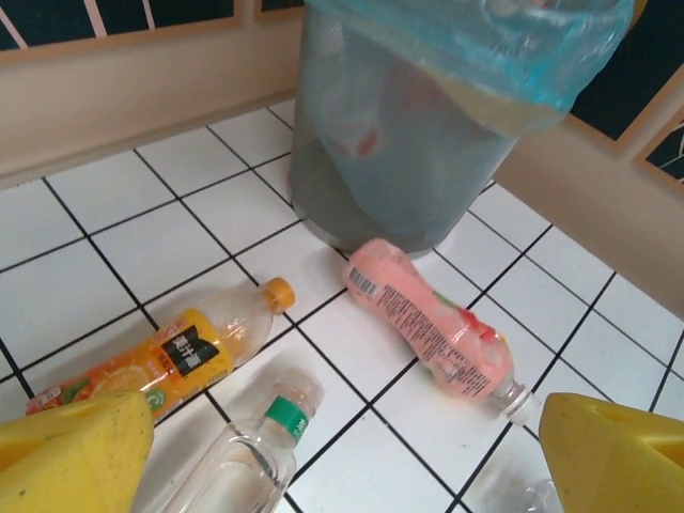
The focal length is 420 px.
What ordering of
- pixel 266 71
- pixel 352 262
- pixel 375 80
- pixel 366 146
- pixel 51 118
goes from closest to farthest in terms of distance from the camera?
pixel 375 80 < pixel 366 146 < pixel 352 262 < pixel 51 118 < pixel 266 71

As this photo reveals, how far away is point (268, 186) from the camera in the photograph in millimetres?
512

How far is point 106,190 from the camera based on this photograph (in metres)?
0.453

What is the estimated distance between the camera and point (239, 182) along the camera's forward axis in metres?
0.505

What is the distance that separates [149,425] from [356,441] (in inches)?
11.22

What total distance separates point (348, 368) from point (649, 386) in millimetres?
334

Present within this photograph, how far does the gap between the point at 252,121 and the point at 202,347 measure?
0.377 meters

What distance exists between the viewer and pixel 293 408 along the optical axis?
1.012 feet

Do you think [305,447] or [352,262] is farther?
[352,262]

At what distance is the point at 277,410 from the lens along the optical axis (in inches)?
12.00

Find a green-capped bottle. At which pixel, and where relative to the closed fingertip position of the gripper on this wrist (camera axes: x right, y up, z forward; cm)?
[258, 454], offset (-6.5, -11.7, 23.1)

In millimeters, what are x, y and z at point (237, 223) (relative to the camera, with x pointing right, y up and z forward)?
(-112, 39, 465)

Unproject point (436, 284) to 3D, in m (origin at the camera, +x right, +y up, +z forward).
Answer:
(0.108, -0.029, 0.474)

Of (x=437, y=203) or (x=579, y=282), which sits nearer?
(x=437, y=203)

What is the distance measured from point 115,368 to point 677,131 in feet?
2.104

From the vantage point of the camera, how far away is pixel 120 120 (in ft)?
1.676

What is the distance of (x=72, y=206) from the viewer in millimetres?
430

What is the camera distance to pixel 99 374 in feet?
0.922
